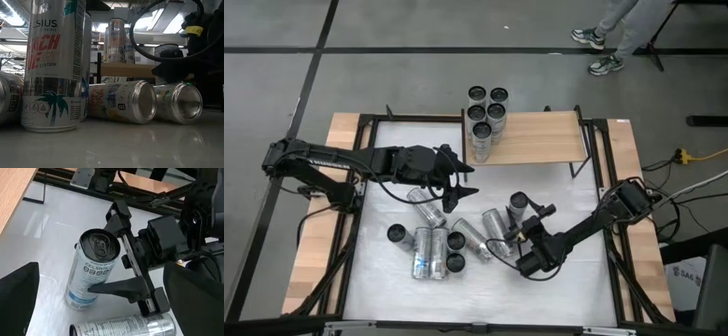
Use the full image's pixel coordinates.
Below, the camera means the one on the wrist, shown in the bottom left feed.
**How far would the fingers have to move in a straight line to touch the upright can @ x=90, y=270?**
189mm.

